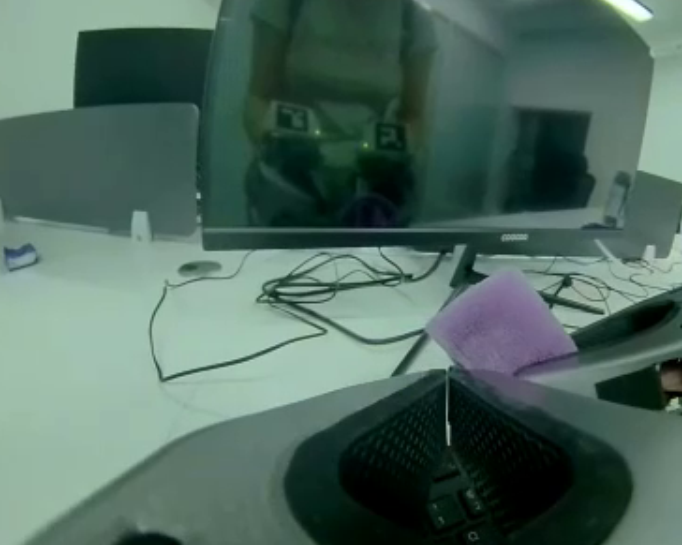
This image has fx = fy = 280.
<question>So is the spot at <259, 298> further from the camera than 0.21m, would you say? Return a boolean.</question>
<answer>true</answer>
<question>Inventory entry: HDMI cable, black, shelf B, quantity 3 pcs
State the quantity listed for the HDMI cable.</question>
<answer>3 pcs</answer>
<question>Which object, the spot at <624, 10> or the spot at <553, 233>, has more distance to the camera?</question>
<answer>Looks like the spot at <624, 10>.</answer>
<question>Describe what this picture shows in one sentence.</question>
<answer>A gripper is in front of a white desk with a large dark monitor, tangled black cables and a fuzzy purple cloth-like piece, with grey partitions behind.</answer>
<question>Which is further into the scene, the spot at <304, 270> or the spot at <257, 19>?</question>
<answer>The farther one is the spot at <304, 270>.</answer>
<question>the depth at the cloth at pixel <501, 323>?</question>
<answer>About 0.126m from the camera.</answer>
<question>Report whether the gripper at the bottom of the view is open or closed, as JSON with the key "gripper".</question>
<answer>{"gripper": "closed"}</answer>
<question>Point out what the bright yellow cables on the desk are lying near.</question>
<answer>The cables are black, not yellow; they lie near the monitor.</answer>
